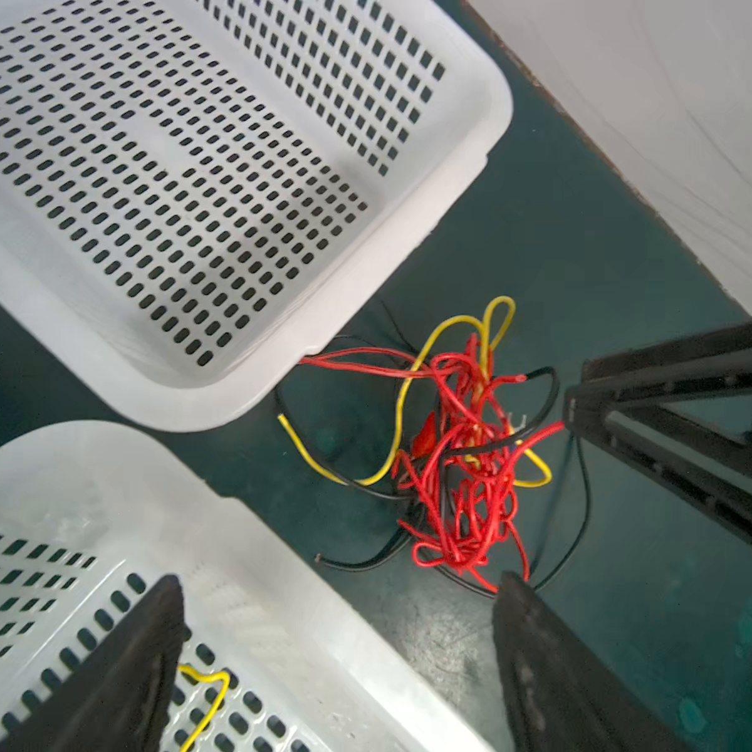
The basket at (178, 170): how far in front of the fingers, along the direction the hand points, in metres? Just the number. 0.247
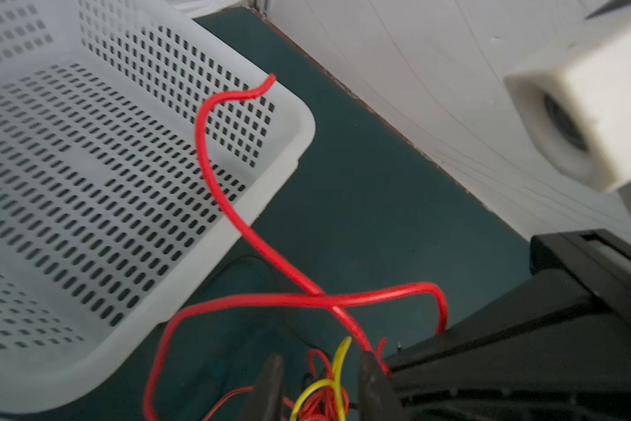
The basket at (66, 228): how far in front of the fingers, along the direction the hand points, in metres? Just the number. 0.163
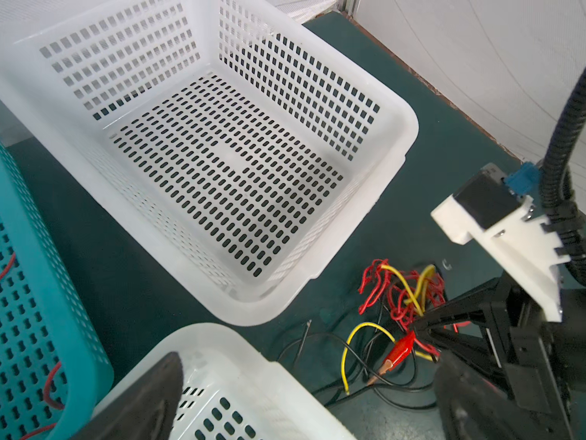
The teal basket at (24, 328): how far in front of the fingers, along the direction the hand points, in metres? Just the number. 0.109
